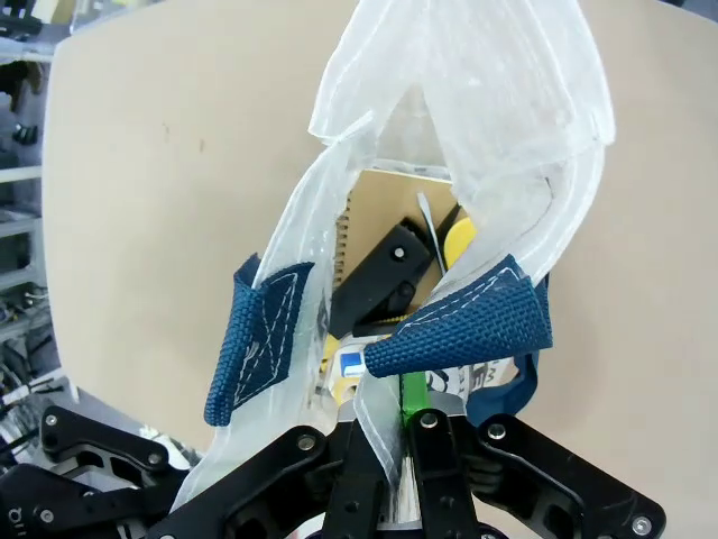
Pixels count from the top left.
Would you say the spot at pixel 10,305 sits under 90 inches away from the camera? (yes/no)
yes
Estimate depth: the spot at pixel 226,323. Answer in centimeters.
42.4 centimeters
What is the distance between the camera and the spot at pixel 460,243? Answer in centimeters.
33.6 centimeters
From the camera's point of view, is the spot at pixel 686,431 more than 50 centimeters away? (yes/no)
no
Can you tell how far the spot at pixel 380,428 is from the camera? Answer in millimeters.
102 millimeters
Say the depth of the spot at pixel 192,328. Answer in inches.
17.3 inches
